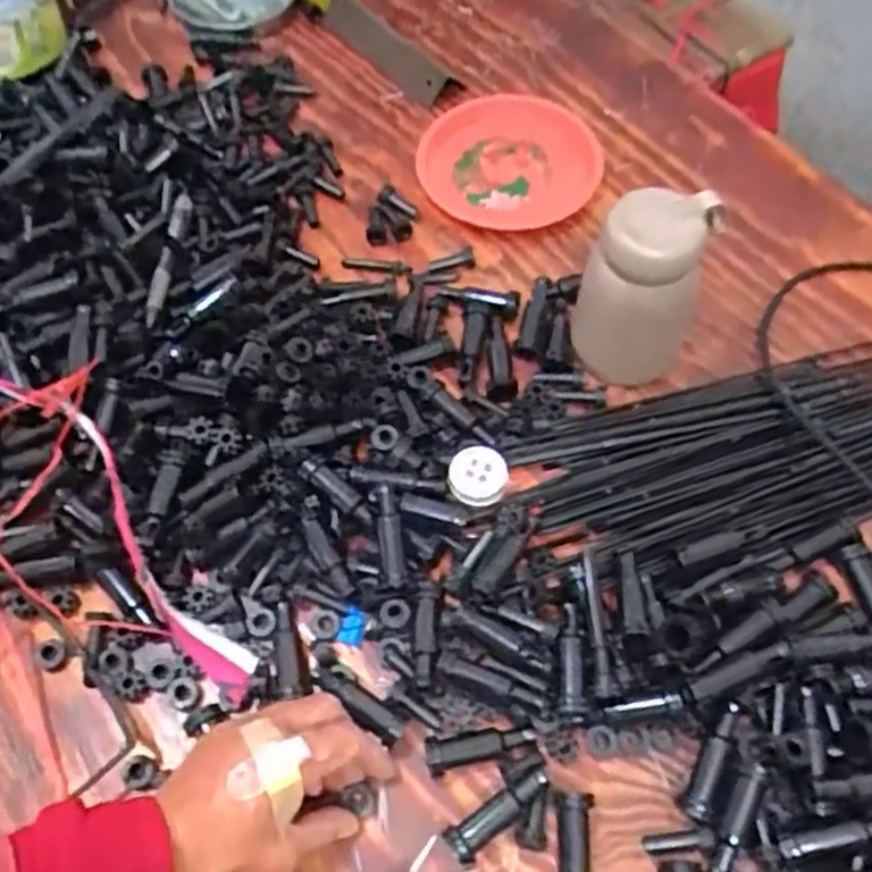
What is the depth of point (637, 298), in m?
0.552
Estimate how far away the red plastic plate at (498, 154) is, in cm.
75.2
